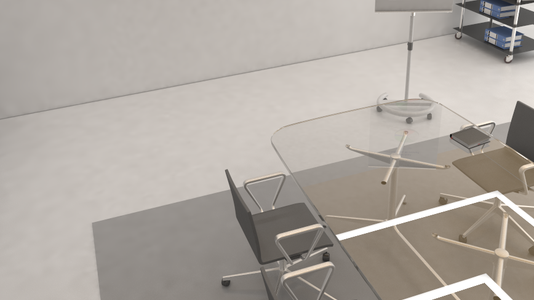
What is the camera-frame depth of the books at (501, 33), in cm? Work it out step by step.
Edge pixels: (486, 28), (521, 40)
Real size parallel to the image plane: about 42.7 cm
Apparent size = sqrt((521 - 486)^2 + (40 - 28)^2) = 37 px
Focal length: about 550 px
Depth = focal length * real size / apparent size = 550 * 42.7 / 37 = 634.7 cm
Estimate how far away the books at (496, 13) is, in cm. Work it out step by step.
Edge pixels: (479, 11), (514, 14)
Real size parallel to the image plane: about 40.9 cm
Apparent size = sqrt((514 - 479)^2 + (14 - 11)^2) = 35 px
Depth = focal length * real size / apparent size = 550 * 40.9 / 35 = 642.7 cm
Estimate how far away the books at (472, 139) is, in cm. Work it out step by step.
Edge pixels: (450, 136), (490, 138)
Real size parallel to the image plane: about 25.7 cm
Apparent size = sqrt((490 - 450)^2 + (138 - 136)^2) = 40 px
Depth = focal length * real size / apparent size = 550 * 25.7 / 40 = 353.4 cm
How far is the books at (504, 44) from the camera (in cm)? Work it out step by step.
Edge pixels: (484, 40), (521, 45)
Real size parallel to the image plane: about 42.5 cm
Apparent size = sqrt((521 - 484)^2 + (45 - 40)^2) = 37 px
Depth = focal length * real size / apparent size = 550 * 42.5 / 37 = 631.8 cm
